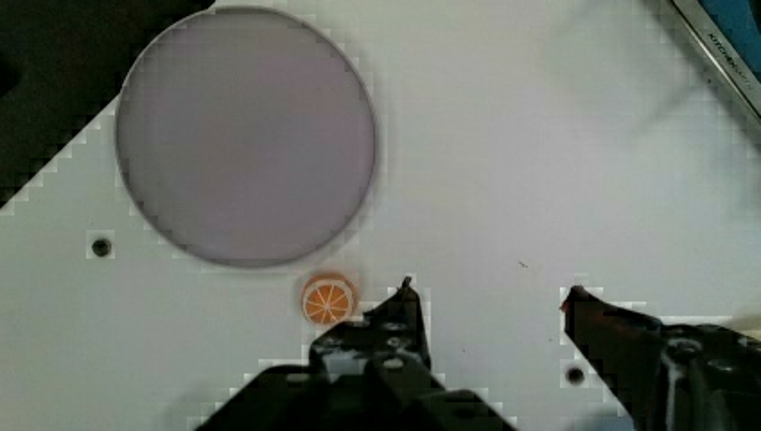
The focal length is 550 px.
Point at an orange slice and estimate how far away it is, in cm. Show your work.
Location: (327, 299)
Edge pixels: (300, 299), (358, 299)
Span in pixels = 358 - 300 = 58 px
True span ~ 5.3 cm
Depth = focal length * true span / span in pixels = 550 * 5.3 / 58 = 50.3 cm
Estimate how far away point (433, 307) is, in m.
0.518
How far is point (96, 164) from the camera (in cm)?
50.7
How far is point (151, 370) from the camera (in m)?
0.510
